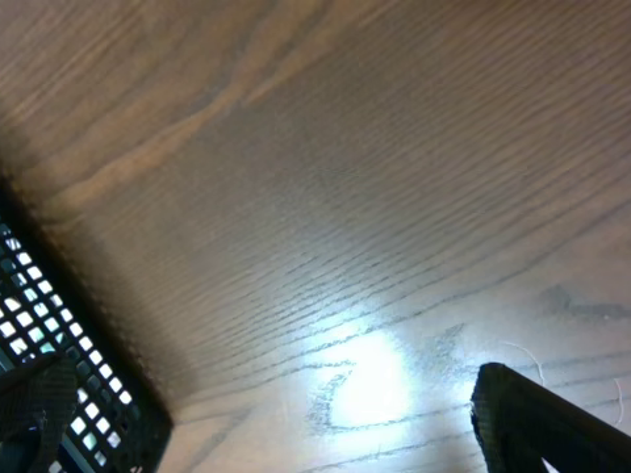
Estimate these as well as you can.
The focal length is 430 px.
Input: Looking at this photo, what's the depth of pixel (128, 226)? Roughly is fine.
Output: 0.29 m.
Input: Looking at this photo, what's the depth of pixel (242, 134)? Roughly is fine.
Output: 0.26 m.
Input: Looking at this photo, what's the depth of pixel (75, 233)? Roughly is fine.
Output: 0.29 m.
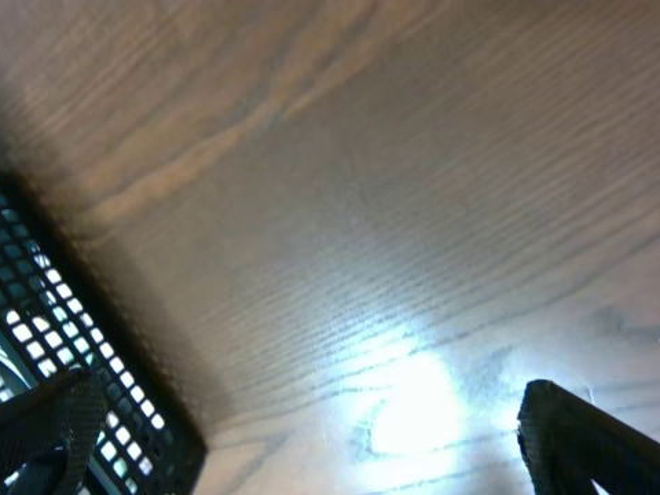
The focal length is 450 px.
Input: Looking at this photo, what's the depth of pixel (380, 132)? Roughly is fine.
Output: 0.25 m.
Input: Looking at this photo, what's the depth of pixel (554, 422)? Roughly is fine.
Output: 0.09 m.
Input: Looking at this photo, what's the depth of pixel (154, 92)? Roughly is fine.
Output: 0.27 m.
